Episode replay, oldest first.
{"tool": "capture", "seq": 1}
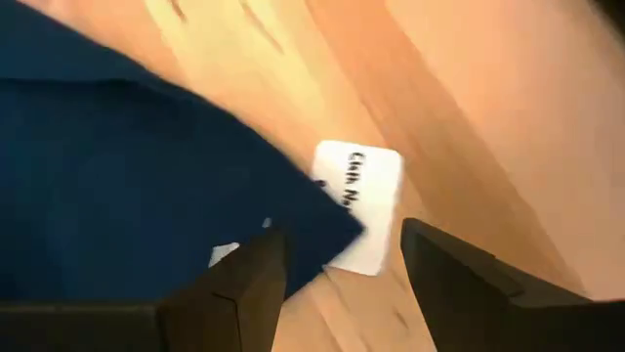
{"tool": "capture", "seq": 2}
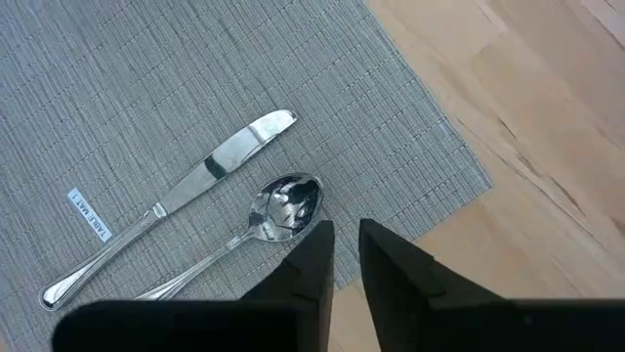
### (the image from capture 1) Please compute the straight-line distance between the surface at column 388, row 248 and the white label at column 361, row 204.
2.0 cm.

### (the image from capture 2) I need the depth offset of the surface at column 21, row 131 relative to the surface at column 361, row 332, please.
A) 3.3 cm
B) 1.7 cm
A

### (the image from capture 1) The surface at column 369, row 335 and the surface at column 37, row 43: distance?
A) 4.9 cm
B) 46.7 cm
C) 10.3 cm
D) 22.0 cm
D

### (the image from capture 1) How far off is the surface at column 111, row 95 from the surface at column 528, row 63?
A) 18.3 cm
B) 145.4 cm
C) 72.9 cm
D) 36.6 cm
A

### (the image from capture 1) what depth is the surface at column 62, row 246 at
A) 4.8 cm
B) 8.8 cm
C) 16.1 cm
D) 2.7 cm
C

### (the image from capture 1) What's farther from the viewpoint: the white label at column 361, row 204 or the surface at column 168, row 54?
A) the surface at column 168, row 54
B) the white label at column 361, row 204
A

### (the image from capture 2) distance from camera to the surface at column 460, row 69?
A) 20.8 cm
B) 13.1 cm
A

